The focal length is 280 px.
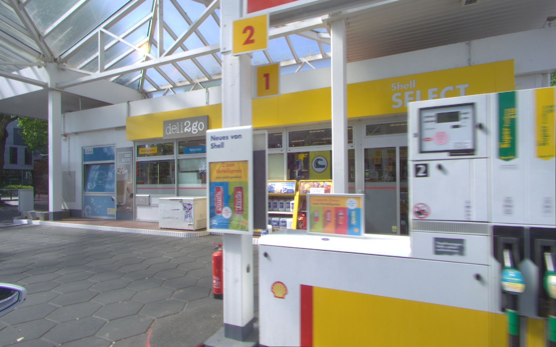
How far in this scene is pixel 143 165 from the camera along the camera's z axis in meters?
11.2

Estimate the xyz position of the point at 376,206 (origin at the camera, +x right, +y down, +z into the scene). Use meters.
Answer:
(2.42, 0.65, 6.98)

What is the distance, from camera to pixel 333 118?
255 inches

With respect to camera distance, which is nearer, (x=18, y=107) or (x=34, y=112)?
(x=18, y=107)

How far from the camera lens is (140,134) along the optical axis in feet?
32.3

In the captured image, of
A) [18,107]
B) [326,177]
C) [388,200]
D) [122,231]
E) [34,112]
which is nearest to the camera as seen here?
[388,200]

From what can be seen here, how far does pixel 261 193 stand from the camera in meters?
2.59

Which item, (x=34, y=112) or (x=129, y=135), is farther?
(x=34, y=112)

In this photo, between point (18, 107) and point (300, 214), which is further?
point (18, 107)

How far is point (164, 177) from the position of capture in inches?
491

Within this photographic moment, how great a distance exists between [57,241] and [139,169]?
4.29 meters

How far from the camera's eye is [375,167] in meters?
11.1

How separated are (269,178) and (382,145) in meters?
5.09

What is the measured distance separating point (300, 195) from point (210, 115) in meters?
3.80

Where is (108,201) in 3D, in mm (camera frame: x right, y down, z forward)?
(-6592, 850, 11035)

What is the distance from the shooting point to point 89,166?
38.3 feet

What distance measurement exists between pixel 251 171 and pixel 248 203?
0.25 meters

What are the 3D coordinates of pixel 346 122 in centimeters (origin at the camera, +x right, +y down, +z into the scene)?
(151, -121, 633)

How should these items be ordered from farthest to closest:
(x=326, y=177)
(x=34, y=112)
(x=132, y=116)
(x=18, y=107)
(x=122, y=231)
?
(x=34, y=112)
(x=18, y=107)
(x=132, y=116)
(x=122, y=231)
(x=326, y=177)

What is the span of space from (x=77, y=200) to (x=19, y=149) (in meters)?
67.4

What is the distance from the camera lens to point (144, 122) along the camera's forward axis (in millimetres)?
9798

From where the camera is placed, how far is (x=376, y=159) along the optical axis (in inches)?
429

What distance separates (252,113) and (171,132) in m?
7.43
